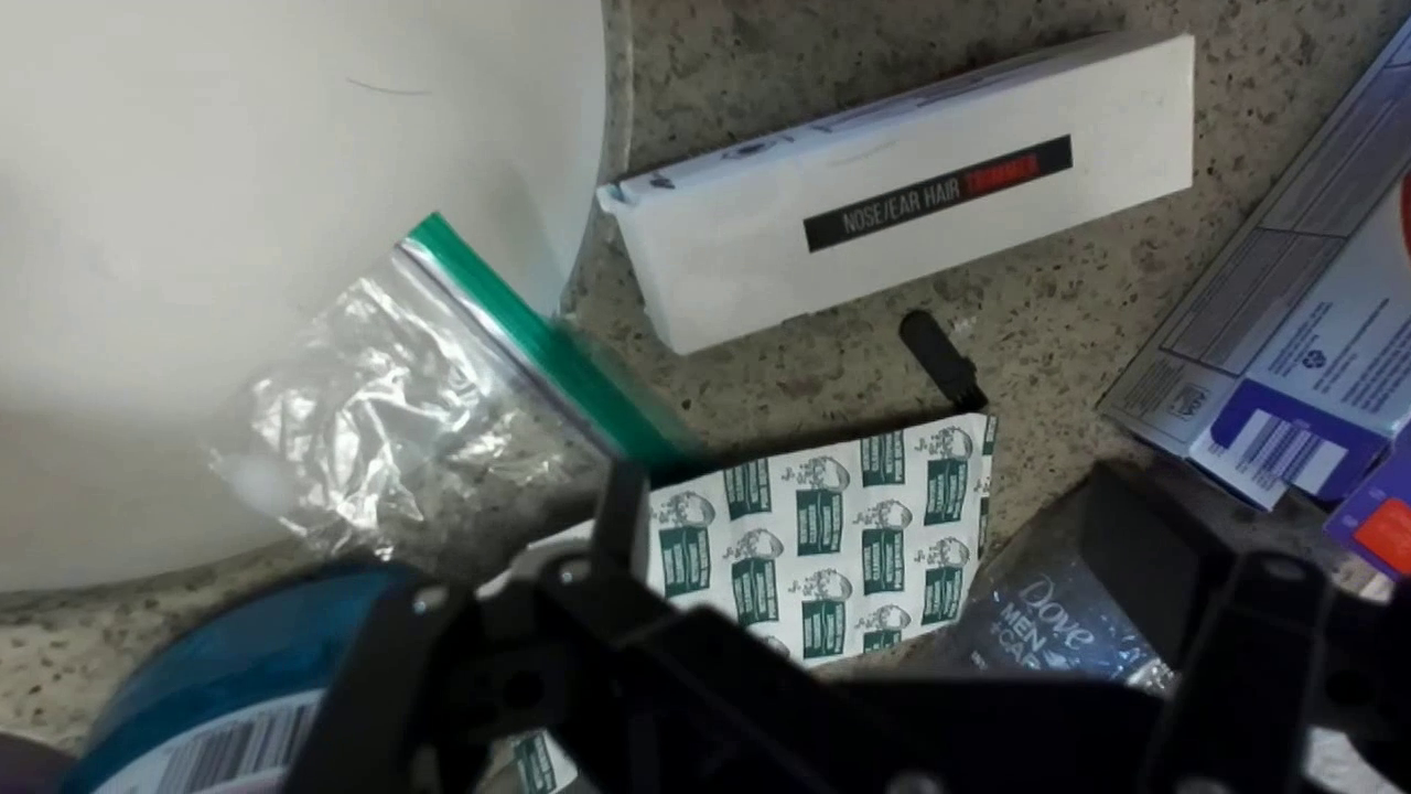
<question>Would rotating the camera to the left push the Dove package further from the centre of view?</question>
<answer>yes</answer>
<question>Which half of the picture would contain the Dove package, left or right, after a flip that keeps the left and right edges where they are?</question>
<answer>right</answer>
